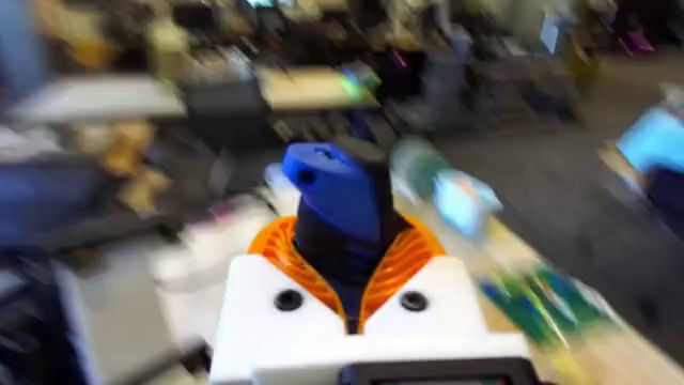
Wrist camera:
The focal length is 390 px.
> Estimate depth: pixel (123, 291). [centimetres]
Pixel (123, 291) sits about 28.6cm away.
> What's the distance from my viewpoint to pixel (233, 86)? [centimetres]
Estimated at 159.4cm.
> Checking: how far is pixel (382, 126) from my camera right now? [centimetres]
Roughly 341.8cm.
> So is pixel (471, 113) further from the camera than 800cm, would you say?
nope
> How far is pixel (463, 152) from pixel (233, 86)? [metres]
Estimated: 2.027m.
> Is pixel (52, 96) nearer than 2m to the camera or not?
yep
